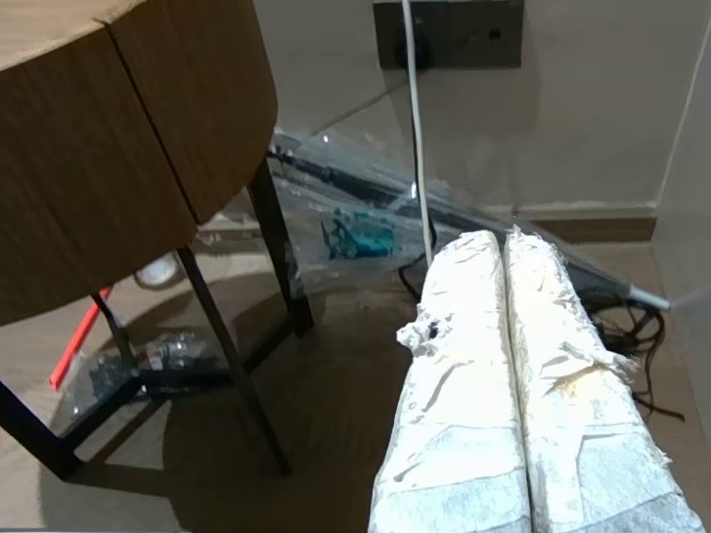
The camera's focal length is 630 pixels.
is the surface at 311,7 behind the surface at 33,81 depth-wise
A: No
B: Yes
Answer: B
Depth of the surface at 383,371 from the viewer?
A: 87.4 centimeters
B: 46.4 centimeters
Answer: A
I need to know if the surface at 148,306 is closer than 250 centimeters to the camera.
A: Yes
B: No
Answer: A
Tell me which of the surface at 657,521 and the surface at 528,188 is more distant from the lens.
A: the surface at 528,188
B: the surface at 657,521
Answer: A
